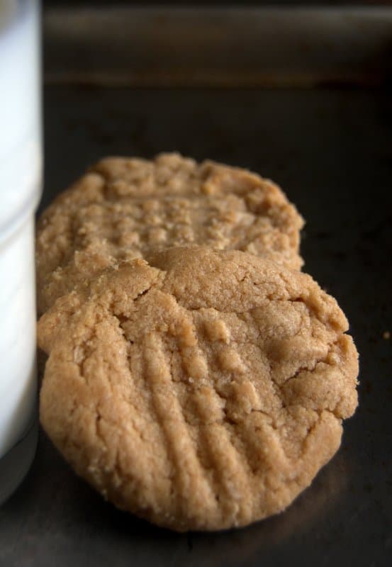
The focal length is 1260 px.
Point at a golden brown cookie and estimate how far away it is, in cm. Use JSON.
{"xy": [197, 385], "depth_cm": 27.1}
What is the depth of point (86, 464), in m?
0.262
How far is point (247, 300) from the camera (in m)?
0.283
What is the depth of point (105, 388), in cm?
26.4
